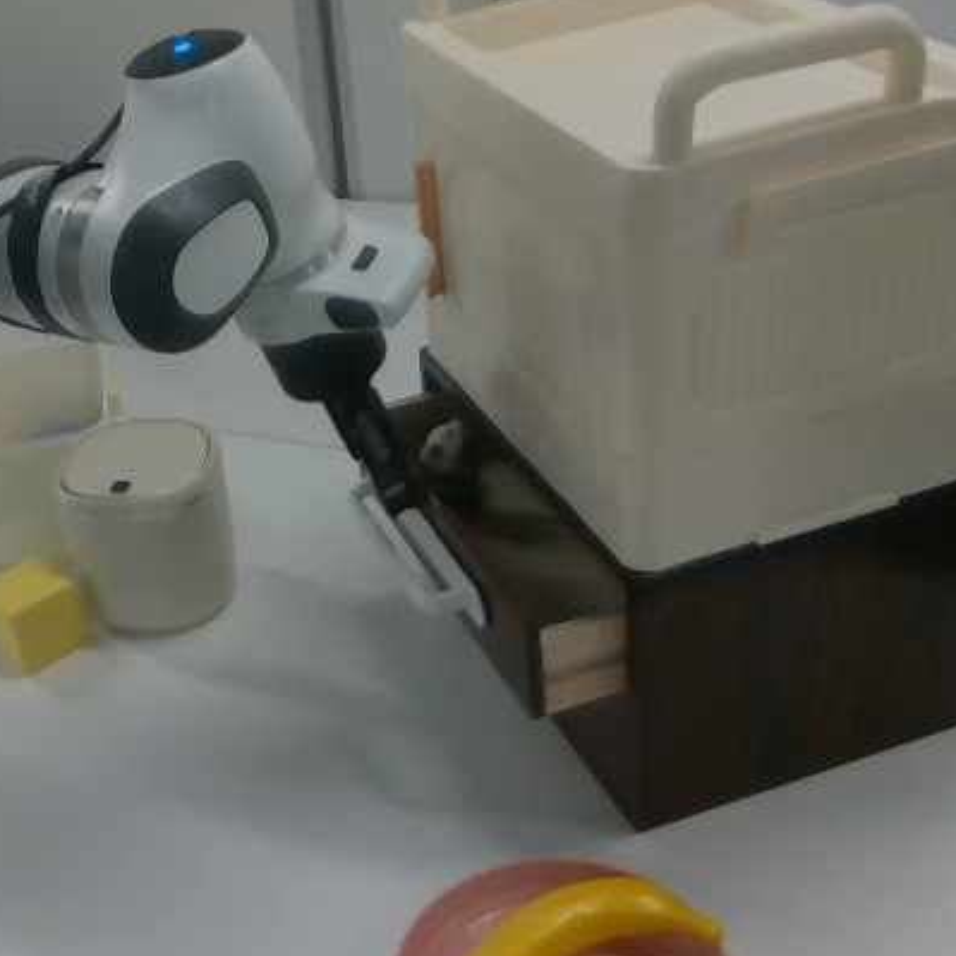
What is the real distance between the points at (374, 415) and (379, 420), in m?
0.006
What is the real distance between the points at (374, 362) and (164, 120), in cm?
21.6
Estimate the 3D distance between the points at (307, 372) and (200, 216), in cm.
16.5
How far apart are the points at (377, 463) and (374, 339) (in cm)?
7.7
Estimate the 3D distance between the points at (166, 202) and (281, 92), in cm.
10.1
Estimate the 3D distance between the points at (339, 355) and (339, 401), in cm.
3.3
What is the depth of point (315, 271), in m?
0.84
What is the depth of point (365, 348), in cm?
89.5
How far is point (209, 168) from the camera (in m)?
0.77
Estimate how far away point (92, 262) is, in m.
0.76
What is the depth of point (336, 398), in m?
0.91
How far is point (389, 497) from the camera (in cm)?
98.3
